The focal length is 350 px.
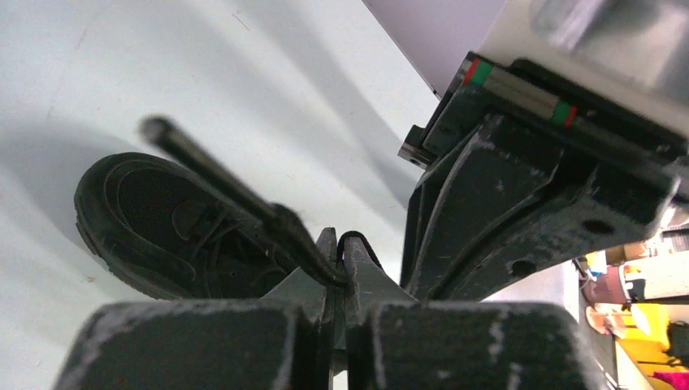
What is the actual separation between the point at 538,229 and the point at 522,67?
0.048m

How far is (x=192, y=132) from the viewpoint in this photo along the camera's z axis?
1.129 ft

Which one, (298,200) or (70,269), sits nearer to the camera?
(70,269)

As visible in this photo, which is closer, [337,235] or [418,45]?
[337,235]

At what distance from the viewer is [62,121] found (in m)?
0.277

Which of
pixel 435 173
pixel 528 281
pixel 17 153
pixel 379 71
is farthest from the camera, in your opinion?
pixel 528 281

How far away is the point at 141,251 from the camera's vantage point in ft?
0.796

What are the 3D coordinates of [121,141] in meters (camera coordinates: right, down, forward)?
(-0.196, -0.047, 0.301)

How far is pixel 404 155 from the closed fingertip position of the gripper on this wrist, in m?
0.058

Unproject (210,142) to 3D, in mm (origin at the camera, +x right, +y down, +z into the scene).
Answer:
(-139, -54, 353)

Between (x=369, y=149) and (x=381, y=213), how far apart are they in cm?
9.4

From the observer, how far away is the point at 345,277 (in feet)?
0.304

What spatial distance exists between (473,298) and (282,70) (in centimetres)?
38.4

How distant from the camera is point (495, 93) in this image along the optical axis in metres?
0.092

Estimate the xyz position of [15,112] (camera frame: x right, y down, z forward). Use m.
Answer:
(-0.248, -0.062, 0.260)

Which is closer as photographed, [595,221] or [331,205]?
[595,221]

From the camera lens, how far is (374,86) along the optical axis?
0.556 meters

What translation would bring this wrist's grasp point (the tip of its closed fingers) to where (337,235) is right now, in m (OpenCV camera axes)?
(-0.009, 0.031, 0.284)

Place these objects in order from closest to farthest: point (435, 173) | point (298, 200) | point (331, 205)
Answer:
point (435, 173) → point (298, 200) → point (331, 205)

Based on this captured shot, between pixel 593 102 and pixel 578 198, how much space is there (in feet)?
0.082

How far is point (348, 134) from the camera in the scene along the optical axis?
19.24 inches

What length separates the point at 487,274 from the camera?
0.128m

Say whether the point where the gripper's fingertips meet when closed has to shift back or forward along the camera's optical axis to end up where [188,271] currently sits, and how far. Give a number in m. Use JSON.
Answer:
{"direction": "forward", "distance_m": 0.099}

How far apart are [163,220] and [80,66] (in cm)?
16.8

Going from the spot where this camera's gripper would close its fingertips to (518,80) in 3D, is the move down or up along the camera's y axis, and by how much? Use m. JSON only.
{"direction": "up", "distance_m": 0.048}

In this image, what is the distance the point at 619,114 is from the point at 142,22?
39.6 centimetres

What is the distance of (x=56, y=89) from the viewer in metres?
0.279
